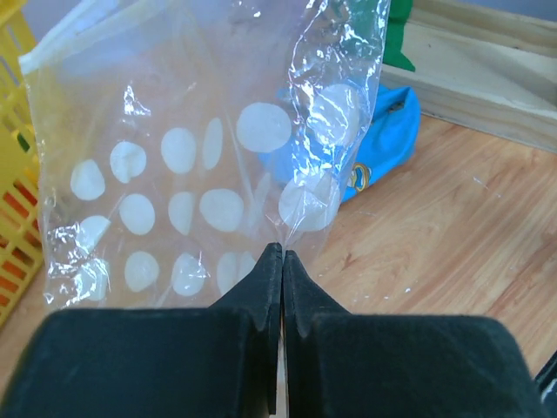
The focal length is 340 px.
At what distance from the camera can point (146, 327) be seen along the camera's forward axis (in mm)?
33

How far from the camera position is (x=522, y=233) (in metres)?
0.41

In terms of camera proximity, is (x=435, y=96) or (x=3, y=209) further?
(x=435, y=96)

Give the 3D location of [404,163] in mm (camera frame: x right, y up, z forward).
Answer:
(164, 66, 462)

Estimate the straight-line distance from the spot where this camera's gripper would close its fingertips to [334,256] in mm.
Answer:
254

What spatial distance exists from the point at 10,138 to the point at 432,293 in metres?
0.44

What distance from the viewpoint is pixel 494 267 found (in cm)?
38.7

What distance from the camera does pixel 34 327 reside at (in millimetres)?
351

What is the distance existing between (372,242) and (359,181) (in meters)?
0.08

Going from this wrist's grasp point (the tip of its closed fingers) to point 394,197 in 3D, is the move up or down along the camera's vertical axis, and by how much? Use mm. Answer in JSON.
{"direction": "up", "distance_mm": 37}

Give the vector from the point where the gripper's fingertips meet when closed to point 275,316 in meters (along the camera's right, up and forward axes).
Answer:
(-0.001, -0.006, -0.069)

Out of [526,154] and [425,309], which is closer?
[425,309]

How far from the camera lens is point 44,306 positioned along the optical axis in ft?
1.19

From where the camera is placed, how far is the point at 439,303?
36.6 cm

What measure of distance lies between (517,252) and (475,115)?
20.0 cm

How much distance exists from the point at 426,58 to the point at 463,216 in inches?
11.96

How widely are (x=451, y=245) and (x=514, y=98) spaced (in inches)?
11.61

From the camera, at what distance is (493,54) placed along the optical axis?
57.7 centimetres

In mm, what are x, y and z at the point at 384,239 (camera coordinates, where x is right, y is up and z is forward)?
(120, -32, 405)

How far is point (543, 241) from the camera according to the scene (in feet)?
1.32

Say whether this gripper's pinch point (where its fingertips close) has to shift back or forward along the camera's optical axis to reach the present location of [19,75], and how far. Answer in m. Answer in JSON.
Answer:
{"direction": "forward", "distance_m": 0.136}

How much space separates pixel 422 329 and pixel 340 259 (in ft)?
1.20

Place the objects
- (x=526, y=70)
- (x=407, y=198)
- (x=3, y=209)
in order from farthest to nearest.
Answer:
(x=526, y=70) → (x=407, y=198) → (x=3, y=209)

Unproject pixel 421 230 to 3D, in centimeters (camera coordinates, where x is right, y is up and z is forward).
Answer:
(16.7, -2.2, 41.2)

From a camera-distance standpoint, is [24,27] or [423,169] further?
[423,169]

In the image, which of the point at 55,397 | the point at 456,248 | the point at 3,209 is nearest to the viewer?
the point at 55,397

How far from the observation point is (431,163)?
0.46 meters
